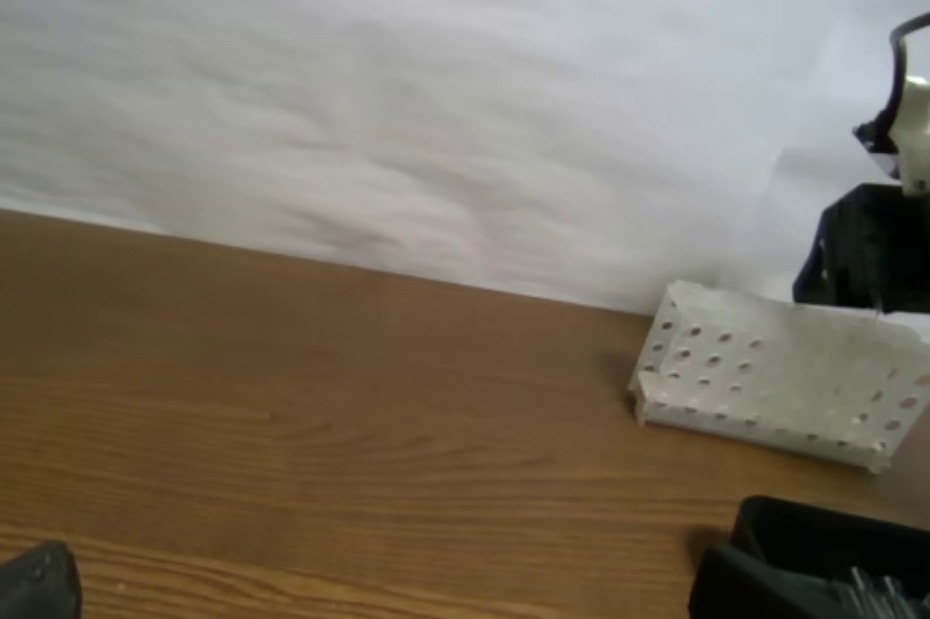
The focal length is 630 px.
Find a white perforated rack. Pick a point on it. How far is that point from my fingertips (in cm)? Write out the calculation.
Where the fingertips would meet: pixel (382, 583), depth ~ 9.6 cm
White perforated rack: pixel (802, 379), depth ~ 45.0 cm
Ahead = object depth - fingertip depth = 45.0 - 9.6 = 35.4 cm
Right of the fingertips ~ 30.4 cm
Down from the fingertips ~ -1.5 cm
Straight-line distance = sqrt(ahead**2 + right**2 + down**2) = sqrt(35.4**2 + 30.4**2 + (-1.5)**2) = 46.7 cm
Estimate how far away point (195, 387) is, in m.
0.43
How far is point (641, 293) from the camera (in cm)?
62.0
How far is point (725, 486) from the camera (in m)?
0.41
